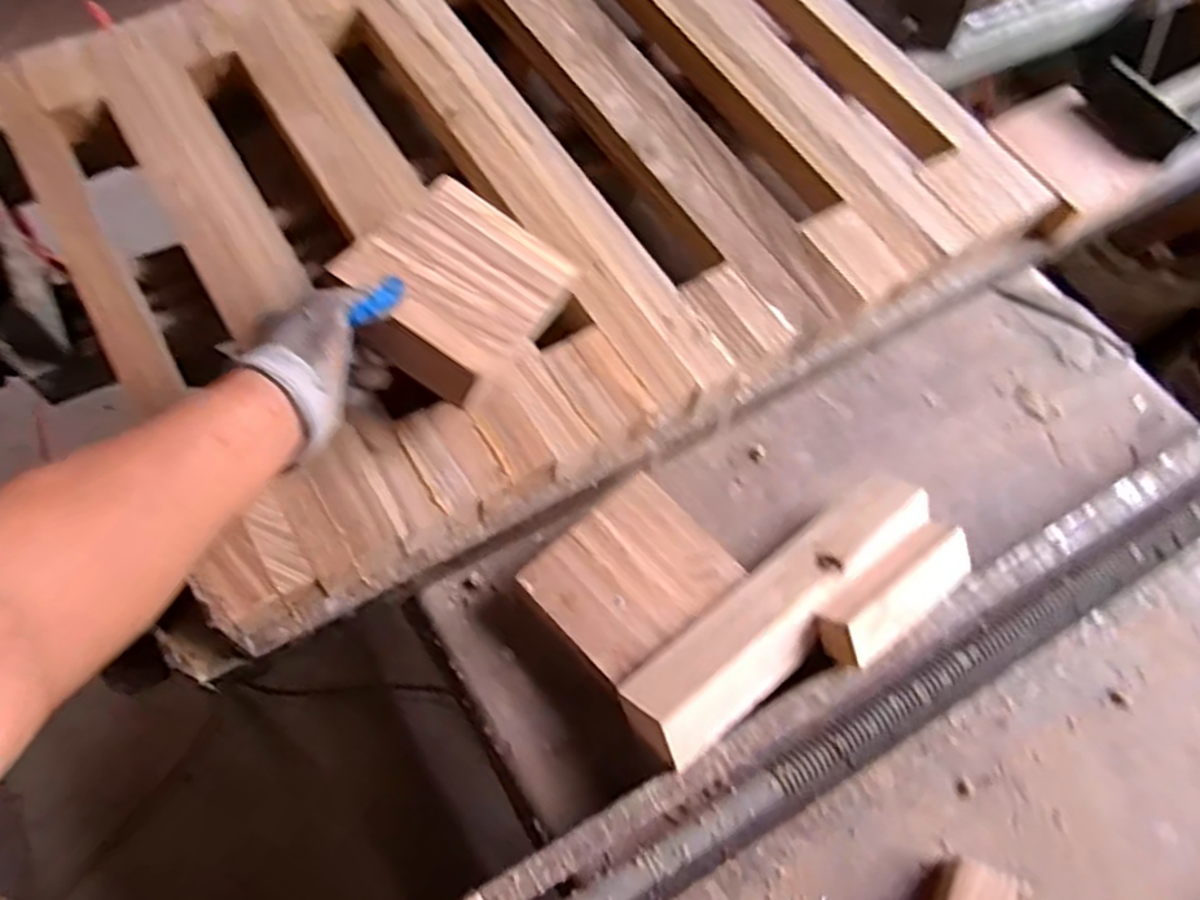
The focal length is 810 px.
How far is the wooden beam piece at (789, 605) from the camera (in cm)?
66.2
